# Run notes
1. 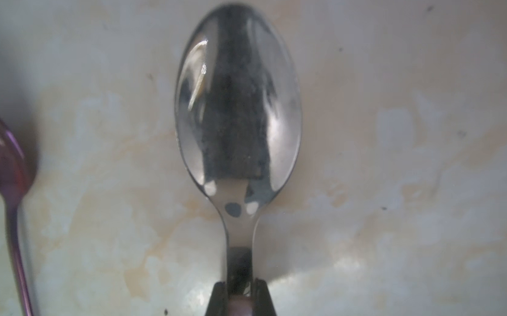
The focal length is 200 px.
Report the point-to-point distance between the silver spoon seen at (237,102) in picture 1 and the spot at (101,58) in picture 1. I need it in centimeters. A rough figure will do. about 6 cm
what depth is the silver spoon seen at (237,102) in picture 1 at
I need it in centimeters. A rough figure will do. about 7 cm
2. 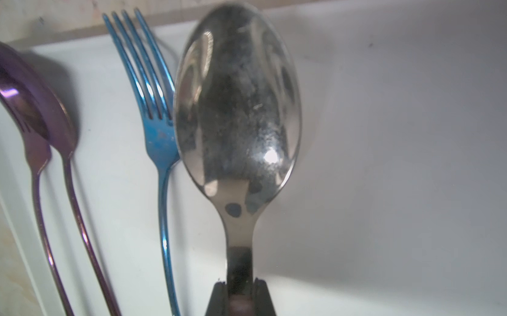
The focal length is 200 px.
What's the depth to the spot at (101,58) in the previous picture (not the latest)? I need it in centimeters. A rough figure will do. about 8 cm
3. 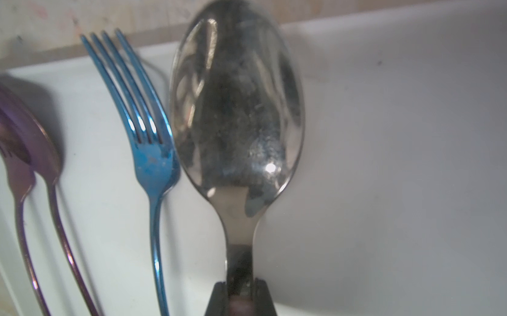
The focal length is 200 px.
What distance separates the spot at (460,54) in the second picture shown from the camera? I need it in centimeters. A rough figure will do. about 6 cm
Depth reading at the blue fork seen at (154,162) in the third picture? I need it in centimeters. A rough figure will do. about 9 cm
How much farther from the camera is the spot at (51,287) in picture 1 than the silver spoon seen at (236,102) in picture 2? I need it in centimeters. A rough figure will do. 4 cm
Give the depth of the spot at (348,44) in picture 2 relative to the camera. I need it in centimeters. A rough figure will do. about 7 cm
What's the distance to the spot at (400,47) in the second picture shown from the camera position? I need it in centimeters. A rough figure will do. about 7 cm
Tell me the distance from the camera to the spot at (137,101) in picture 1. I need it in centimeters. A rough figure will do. about 8 cm
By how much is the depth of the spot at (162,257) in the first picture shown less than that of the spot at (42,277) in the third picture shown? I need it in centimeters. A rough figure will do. 4 cm
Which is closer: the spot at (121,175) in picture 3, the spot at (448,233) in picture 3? the spot at (448,233) in picture 3
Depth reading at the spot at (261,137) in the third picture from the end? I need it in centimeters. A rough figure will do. about 8 cm
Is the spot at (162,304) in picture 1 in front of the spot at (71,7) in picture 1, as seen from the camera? no
